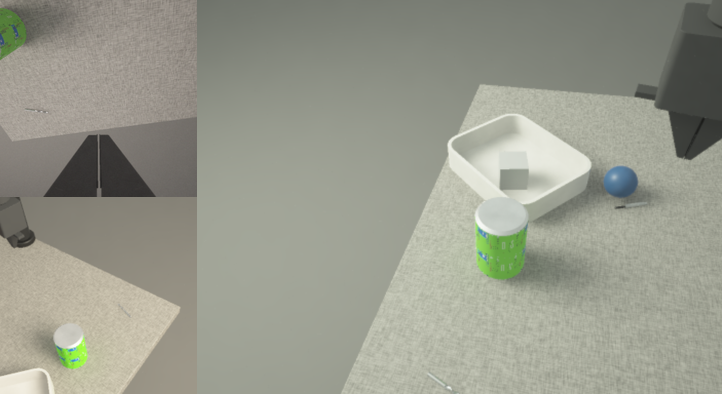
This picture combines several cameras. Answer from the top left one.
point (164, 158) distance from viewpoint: 1790 millimetres
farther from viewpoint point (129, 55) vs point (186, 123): point (186, 123)
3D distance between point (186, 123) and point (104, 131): 776 millimetres
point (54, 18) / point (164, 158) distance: 1898 millimetres
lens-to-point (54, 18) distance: 306 millimetres
